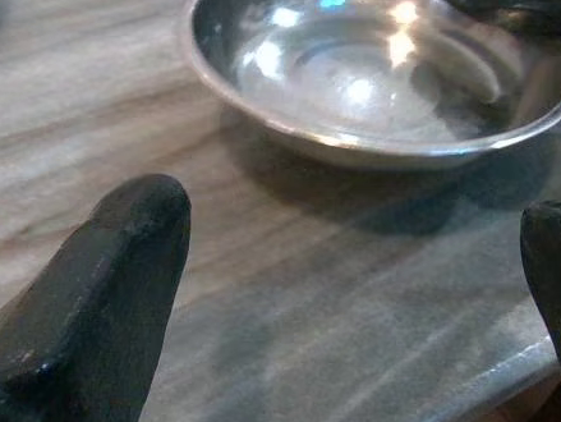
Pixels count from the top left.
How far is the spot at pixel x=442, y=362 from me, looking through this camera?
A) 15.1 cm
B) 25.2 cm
A
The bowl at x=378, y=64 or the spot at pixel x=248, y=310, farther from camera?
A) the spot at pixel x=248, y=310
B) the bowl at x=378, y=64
B
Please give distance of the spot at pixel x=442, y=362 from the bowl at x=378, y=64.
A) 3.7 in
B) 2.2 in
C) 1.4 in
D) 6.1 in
D
